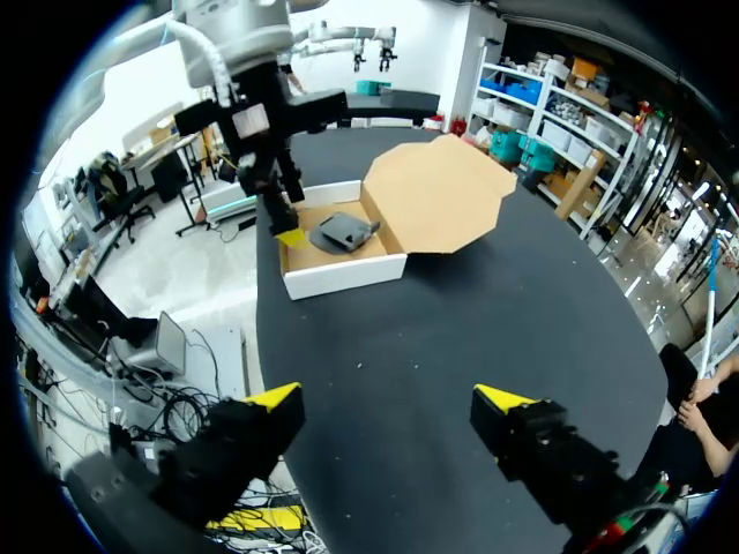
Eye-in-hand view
Find the distance between the spot at pixel [229, 226] and the camera.
[A] 149.3 centimeters
[B] 269.8 centimeters
Answer: A
Tell me the distance between the camera and the spot at pixel [542, 121].
[A] 82.9 centimeters
[B] 38.1 centimeters
[C] 180.6 centimeters
[D] 393.5 centimeters
Answer: C
Let me know the depth of the spot at pixel [322, 401].
[A] 21.1 centimeters
[B] 3.7 centimeters
[C] 6.6 centimeters
[D] 11.8 centimeters
Answer: A
How far away from the viewer does the spot at pixel [419, 450] sit?
[A] 2.6 centimeters
[B] 9.8 centimeters
[C] 5.0 centimeters
[D] 19.0 centimeters
Answer: D
